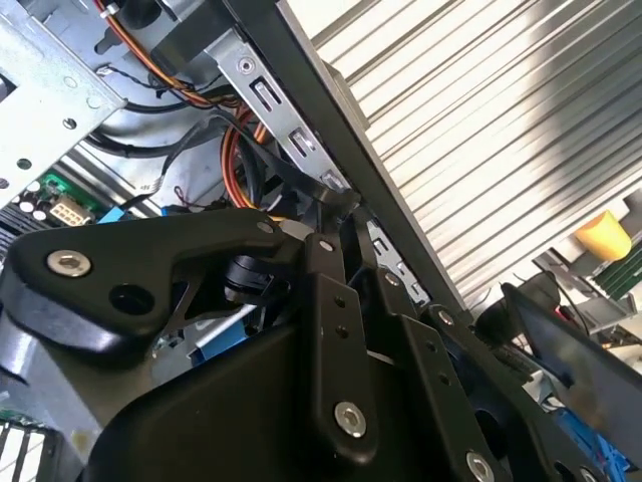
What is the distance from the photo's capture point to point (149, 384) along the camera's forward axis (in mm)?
68

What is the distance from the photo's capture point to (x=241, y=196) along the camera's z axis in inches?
7.08

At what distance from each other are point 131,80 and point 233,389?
26.3 centimetres

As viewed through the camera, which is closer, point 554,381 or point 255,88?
point 255,88

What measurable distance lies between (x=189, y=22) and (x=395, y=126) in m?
0.275

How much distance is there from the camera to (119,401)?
63 mm

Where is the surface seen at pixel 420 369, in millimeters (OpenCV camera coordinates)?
(21, 27, 83)

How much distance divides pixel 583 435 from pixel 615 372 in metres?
0.825

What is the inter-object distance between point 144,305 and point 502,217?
496 millimetres

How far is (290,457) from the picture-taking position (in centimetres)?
6.2

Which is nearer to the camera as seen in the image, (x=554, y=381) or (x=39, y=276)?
(x=39, y=276)

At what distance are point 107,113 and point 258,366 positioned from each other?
0.101 metres

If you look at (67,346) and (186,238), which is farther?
(186,238)

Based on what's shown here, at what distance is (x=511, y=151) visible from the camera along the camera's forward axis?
0.428 meters

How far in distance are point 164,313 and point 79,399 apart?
0.018 m

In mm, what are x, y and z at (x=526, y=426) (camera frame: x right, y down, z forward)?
(45, 41, 86)

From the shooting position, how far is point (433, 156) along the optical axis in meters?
0.397

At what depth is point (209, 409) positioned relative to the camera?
62mm

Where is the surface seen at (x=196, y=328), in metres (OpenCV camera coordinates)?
(-0.072, 0.052, 0.231)

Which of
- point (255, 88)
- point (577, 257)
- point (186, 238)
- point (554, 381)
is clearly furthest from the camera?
point (554, 381)

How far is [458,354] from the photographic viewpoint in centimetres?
10.7

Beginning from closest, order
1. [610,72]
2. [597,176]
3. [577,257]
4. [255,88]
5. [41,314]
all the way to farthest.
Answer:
[41,314], [255,88], [610,72], [597,176], [577,257]

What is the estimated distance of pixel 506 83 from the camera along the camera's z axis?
0.375 m
